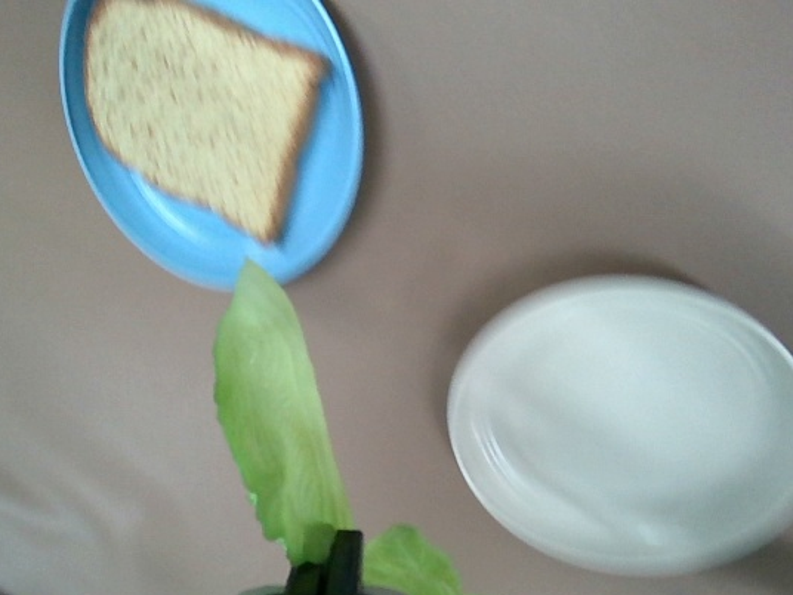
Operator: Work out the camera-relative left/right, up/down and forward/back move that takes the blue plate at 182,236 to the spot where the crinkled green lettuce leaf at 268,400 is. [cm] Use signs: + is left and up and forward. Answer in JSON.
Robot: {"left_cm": -11.0, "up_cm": -9.9, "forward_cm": -26.2}
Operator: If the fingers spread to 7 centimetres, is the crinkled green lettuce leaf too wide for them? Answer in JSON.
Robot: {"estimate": false}
